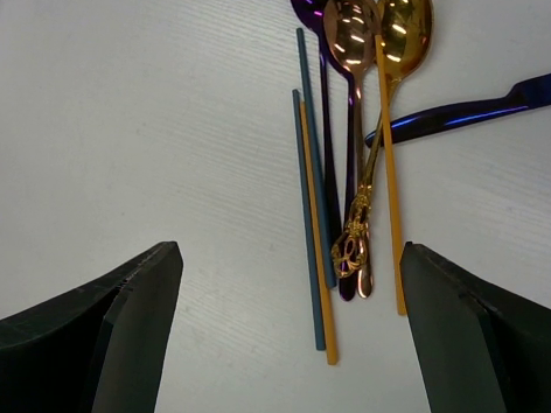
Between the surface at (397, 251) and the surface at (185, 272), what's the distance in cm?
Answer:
About 16.1 centimetres, straight-line.
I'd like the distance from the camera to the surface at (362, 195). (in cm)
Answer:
30.8 centimetres, roughly.
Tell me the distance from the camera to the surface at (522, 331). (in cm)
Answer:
Around 7.2 centimetres.
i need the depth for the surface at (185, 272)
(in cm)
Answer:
About 35.8 centimetres from the camera.
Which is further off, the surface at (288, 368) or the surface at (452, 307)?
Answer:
That would be the surface at (288, 368).
